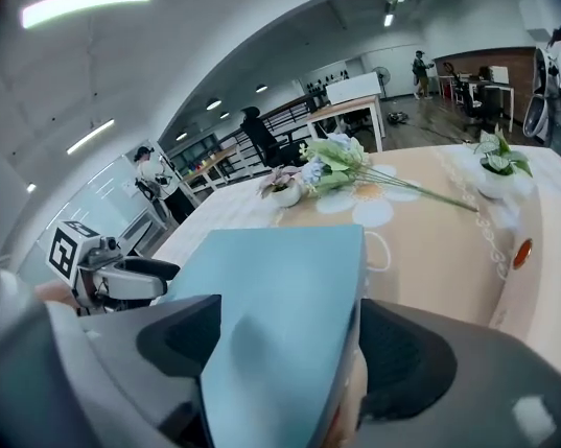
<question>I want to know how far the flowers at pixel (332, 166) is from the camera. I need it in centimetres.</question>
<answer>25</answer>
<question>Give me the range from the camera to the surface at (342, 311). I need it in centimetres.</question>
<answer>9</answer>
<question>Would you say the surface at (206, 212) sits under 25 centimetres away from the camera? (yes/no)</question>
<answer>No</answer>
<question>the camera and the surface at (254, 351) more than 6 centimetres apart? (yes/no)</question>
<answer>Yes</answer>
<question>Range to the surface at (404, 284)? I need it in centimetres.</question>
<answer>12</answer>
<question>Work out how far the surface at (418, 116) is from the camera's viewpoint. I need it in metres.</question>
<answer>2.20</answer>
